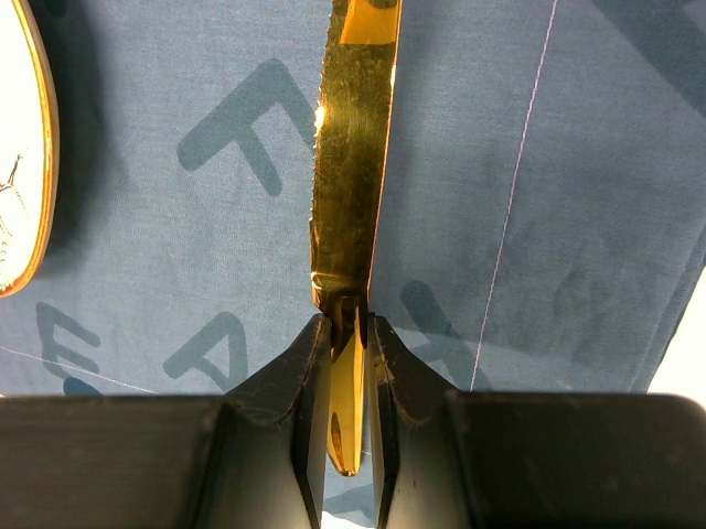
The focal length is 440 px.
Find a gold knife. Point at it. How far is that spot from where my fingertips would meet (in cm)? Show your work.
Where the fingertips would meet: at (349, 323), depth ≈ 14.9 cm
Gold knife: at (364, 32), depth ≈ 10.2 cm
Forward = object depth − fingertip depth = 10.2 − 14.9 = -4.7 cm
Right of the fingertips ≈ 0.4 cm
Down from the fingertips ≈ -7.5 cm
Straight-line distance = √(forward² + right² + down²) = √((-4.7)² + 0.4² + (-7.5)²) = 8.9 cm
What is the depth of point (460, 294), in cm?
14.2
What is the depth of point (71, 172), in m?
0.174
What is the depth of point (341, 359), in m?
0.145
